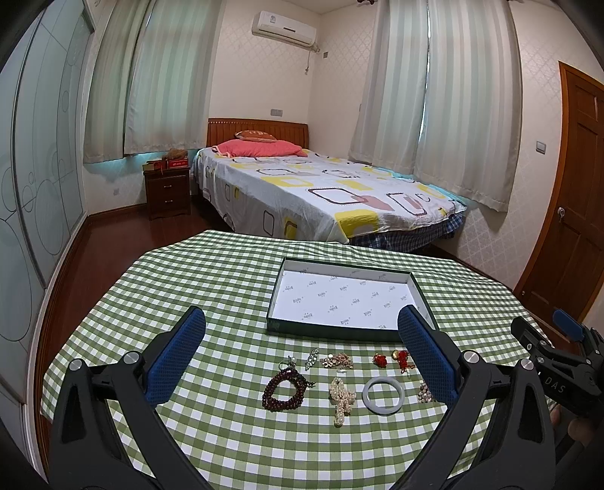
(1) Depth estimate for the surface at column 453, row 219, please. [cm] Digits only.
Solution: 144
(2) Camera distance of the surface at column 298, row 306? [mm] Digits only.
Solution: 460
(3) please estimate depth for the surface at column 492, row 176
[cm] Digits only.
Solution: 124
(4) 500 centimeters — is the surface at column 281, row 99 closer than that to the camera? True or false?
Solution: true
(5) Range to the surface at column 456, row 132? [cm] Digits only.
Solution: 139
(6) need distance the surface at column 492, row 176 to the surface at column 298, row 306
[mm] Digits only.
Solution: 1738
